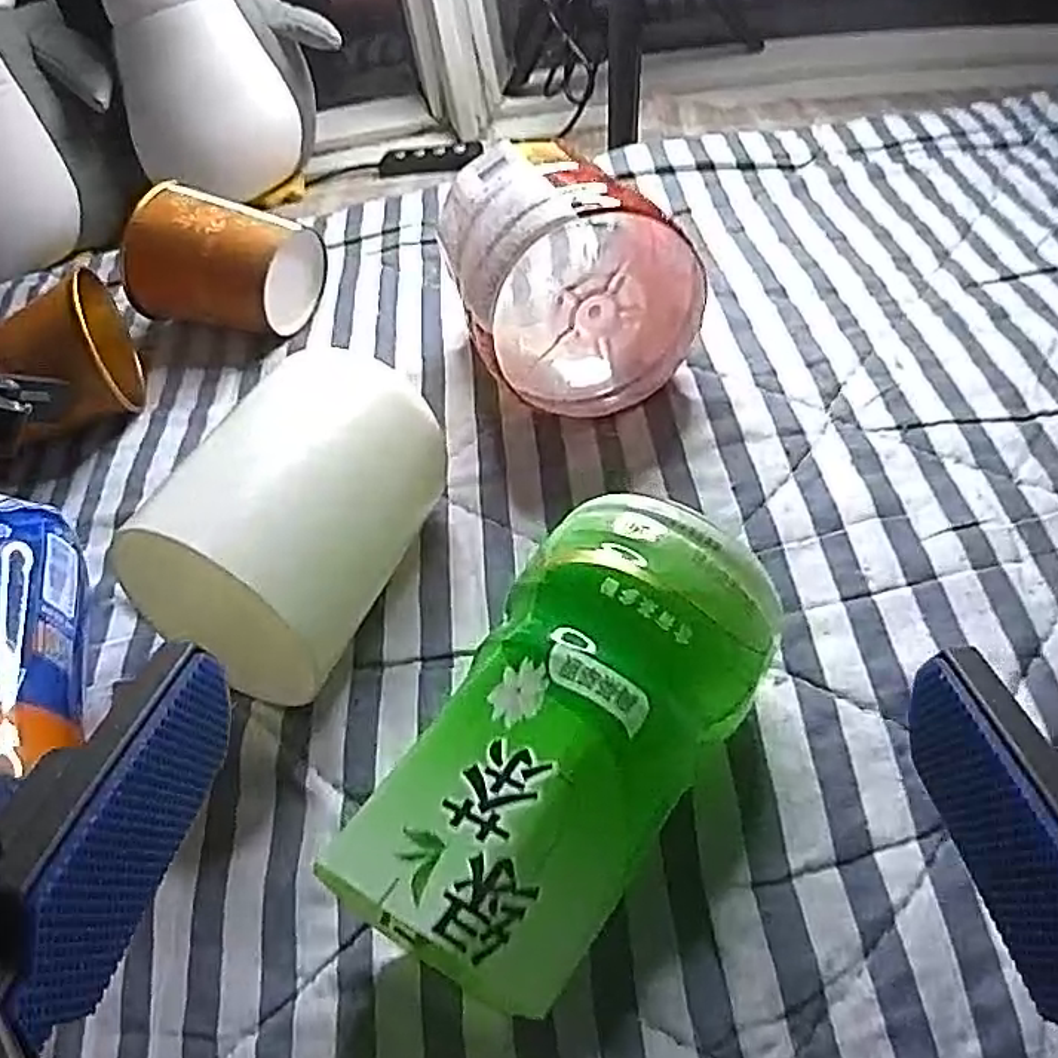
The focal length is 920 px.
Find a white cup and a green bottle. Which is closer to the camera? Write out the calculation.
White cup: at (267, 545), depth ≈ 23.4 cm
Green bottle: at (499, 846), depth ≈ 16.3 cm
Compare the depths: 16.3 < 23.4
Closer: green bottle
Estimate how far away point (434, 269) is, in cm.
46.1
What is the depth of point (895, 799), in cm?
21.2
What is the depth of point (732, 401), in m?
0.345
